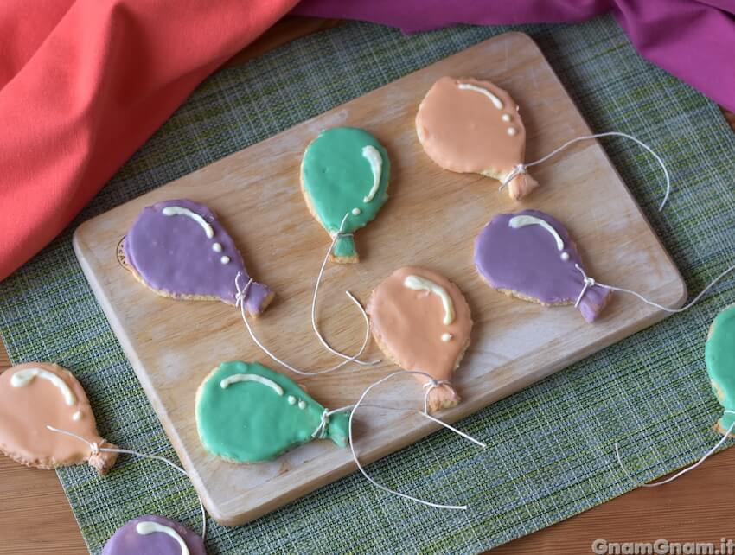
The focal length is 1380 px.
**Question:** Depth to the green frosted cookie located at column 258, row 414, please. Measure in centimetres. Format: JSON
**Answer:** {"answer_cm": 77}

**Question:** The wooden cutting board — depth, in centimetres? Format: JSON
**Answer:** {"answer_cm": 82}

**Question:** How much distance separates the camera from the purple frosted cookie located at column 188, row 255, in centimetres? Format: JSON
**Answer:** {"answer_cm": 80}

**Question:** how about the orange frosted cookie located at column 422, row 327, is it farther than 200 cm from the camera
Format: JSON
**Answer:** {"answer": false}

